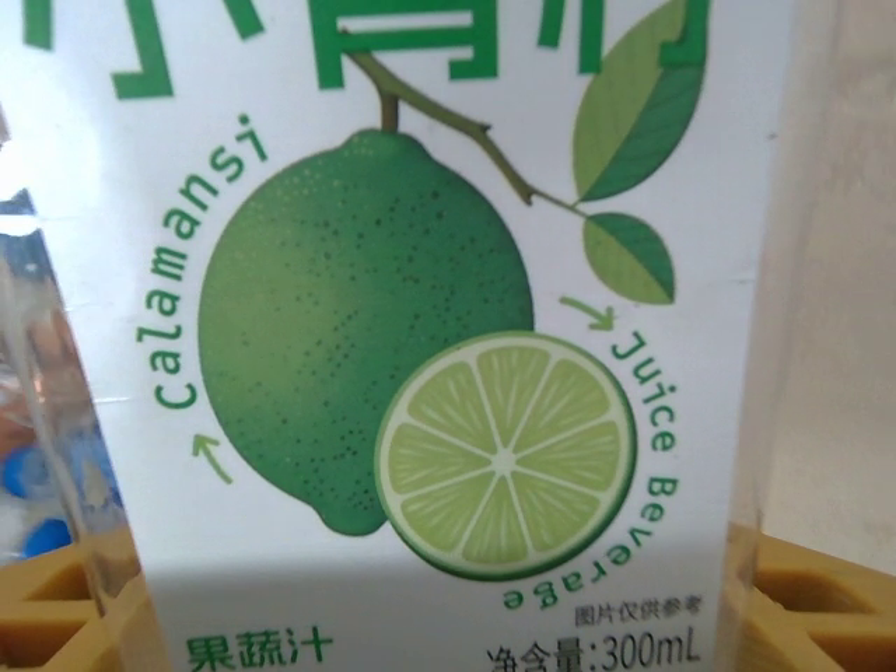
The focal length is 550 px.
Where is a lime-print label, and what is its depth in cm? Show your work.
Pixel: (420, 350)
Opposite edges: (77, 336), (744, 336)
Apparent span = 744 − 77 = 667 px
Real span ≈ 5.6 cm
Distance = focal length × real span ÷ apparent span = 550 × 5.6 ÷ 667 = 4.6 cm
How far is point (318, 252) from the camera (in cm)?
4.4
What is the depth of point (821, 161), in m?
0.250
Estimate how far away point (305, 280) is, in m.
0.045
